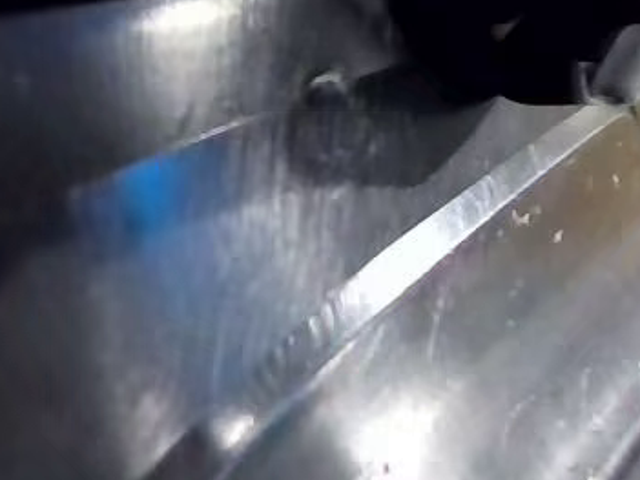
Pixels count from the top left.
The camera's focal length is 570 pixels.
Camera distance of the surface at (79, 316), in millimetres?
Approx. 56mm.
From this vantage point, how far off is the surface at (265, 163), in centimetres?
Approx. 7.0cm.
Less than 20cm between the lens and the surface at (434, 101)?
Yes.
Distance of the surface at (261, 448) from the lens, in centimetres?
Approx. 6.6cm.
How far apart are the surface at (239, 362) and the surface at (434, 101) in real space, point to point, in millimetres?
Approx. 49mm.
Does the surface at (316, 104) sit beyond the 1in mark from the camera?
Yes.
